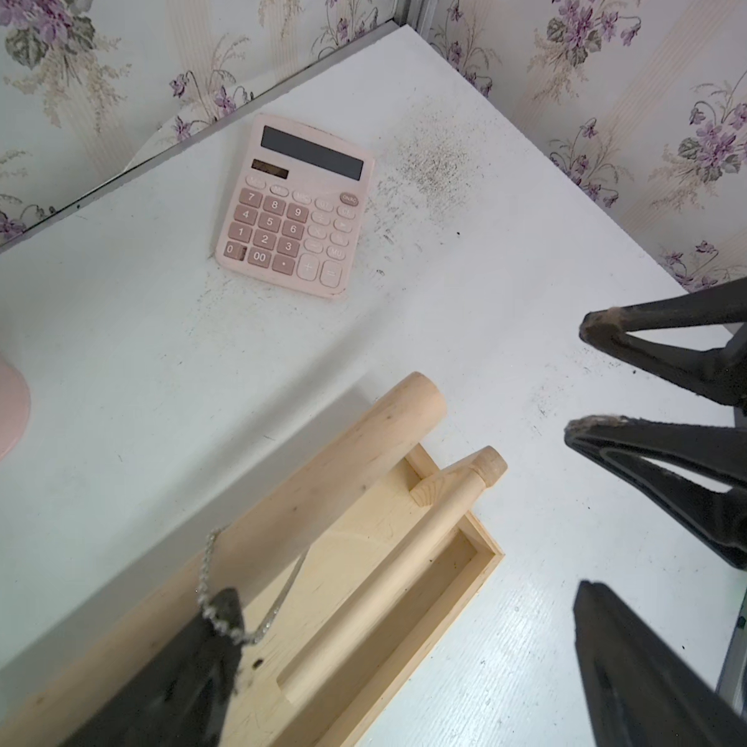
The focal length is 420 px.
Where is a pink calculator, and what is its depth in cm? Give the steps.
Pixel: (297, 206)
Edges: (275, 284), (320, 130)
Apparent size = sqrt((320 - 275)^2 + (284 - 130)^2) = 160 px
Physical size: about 14.8 cm
Depth = focal length * physical size / apparent size = 420 * 14.8 / 160 = 38.9 cm
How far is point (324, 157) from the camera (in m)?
0.41
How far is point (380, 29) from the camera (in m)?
0.56
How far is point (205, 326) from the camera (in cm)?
36.2
